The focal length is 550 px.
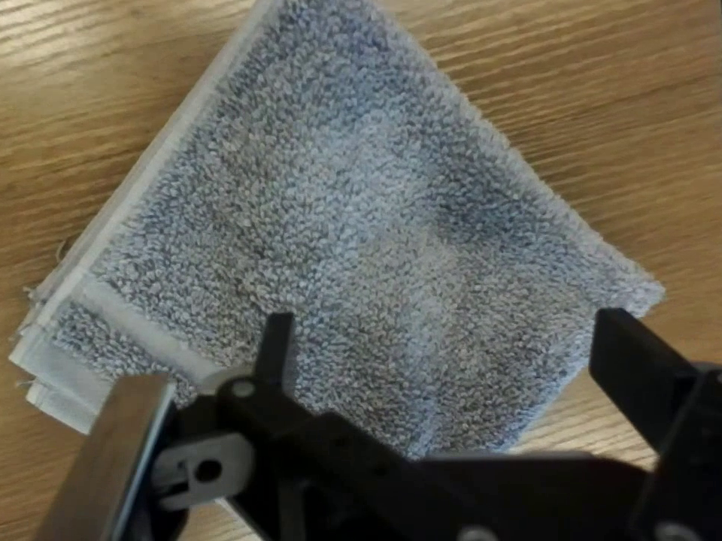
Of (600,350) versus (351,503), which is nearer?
(351,503)

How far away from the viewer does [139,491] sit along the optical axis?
0.086m

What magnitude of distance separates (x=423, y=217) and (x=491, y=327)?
2.35 inches

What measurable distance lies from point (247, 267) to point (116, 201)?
0.171 feet

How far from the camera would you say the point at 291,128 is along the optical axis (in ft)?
0.639

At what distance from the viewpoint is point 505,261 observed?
23.0 centimetres

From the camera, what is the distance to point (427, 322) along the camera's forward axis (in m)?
0.229

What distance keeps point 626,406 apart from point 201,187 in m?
0.152

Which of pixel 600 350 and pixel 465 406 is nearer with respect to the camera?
pixel 600 350

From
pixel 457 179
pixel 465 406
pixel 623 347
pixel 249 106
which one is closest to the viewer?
pixel 623 347

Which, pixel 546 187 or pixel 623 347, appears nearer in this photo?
pixel 623 347

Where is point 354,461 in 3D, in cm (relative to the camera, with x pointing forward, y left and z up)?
(8.5, 0.1, -3.0)

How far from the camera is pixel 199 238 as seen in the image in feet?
0.662

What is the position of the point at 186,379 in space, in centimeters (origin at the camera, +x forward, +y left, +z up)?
(20.8, 6.6, -4.1)

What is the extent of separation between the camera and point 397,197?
211 millimetres

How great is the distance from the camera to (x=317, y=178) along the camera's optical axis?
0.201 m

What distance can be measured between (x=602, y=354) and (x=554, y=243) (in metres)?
0.077

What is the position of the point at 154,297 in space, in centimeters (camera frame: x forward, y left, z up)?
(20.3, 7.6, -1.0)

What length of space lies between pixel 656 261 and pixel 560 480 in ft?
0.602

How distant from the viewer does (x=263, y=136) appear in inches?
7.66

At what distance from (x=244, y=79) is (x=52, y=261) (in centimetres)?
11.1

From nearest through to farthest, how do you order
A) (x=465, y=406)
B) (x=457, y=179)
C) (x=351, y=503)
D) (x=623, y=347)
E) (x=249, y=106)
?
(x=351, y=503) < (x=623, y=347) < (x=249, y=106) < (x=457, y=179) < (x=465, y=406)

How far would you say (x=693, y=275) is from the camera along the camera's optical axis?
245 millimetres
